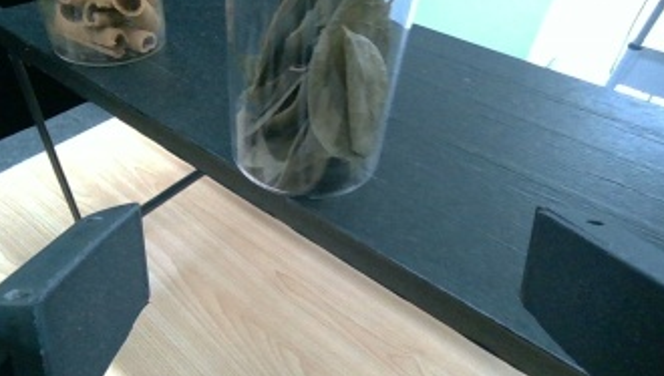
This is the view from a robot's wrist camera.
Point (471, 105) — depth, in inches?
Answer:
9.4 in
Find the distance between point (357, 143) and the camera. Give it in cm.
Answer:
16.3 cm
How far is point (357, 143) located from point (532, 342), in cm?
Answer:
8.6 cm
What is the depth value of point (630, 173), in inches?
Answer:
8.2 in
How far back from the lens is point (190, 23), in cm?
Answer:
27.9 cm
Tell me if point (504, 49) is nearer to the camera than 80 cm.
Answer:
No
